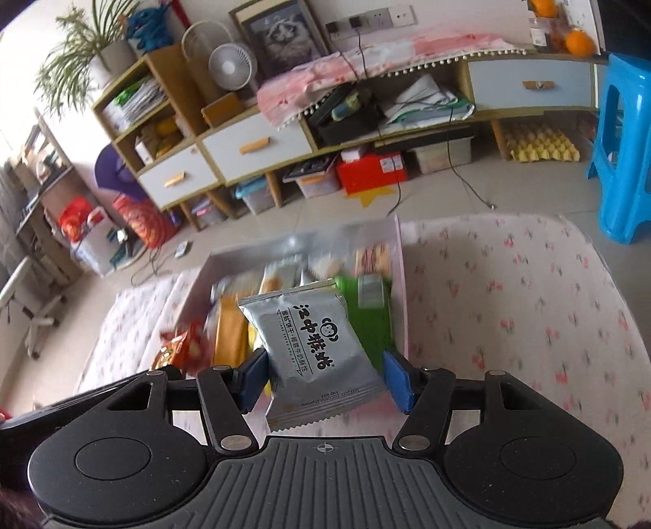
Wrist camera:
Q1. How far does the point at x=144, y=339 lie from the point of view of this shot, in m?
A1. 0.397 meters.

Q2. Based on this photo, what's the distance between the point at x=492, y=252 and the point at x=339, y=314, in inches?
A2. 8.9 inches.

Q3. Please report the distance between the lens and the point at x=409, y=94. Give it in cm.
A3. 78.7 centimeters.

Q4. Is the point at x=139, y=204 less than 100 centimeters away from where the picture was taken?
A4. No.

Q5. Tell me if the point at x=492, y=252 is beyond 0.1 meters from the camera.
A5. Yes.

